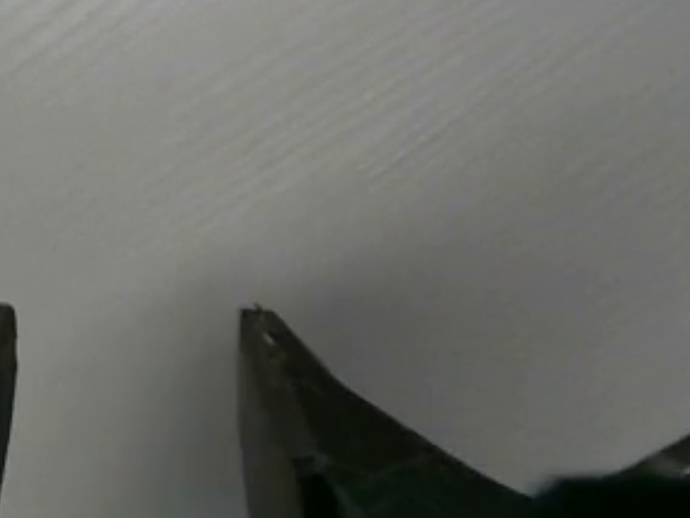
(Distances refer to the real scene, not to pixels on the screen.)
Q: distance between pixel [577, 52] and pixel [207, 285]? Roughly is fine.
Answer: around 4 inches
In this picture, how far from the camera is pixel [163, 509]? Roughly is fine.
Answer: around 10 inches
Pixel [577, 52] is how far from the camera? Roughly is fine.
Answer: around 9 inches
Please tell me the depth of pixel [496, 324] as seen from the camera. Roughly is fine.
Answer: around 9 inches
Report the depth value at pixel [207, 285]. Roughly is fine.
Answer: around 9 inches
